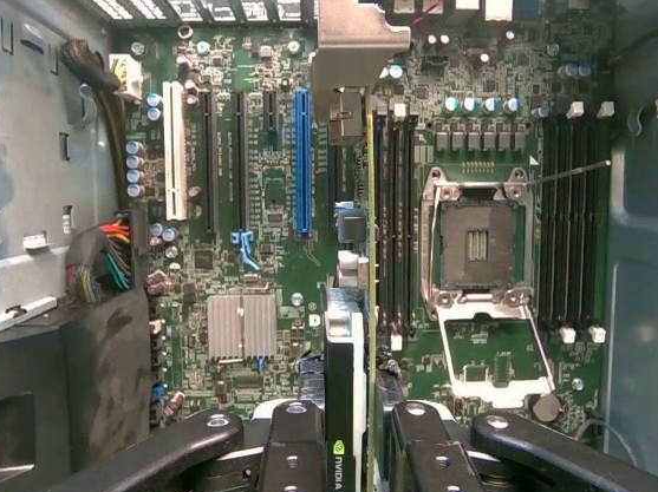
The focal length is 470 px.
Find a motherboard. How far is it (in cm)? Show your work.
Position in the image: (251, 198)
Opposite edges: (133, 199), (605, 214)
Size in pixels = √((605 - 133)² + (214 - 199)²) = 472 px
Real size ≈ 31.3 cm
Depth = focal length · real size / size in pixels = 470 · 31.3 / 472 = 31.2 cm
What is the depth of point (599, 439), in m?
0.318
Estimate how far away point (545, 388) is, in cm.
27.1
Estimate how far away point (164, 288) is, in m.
0.306
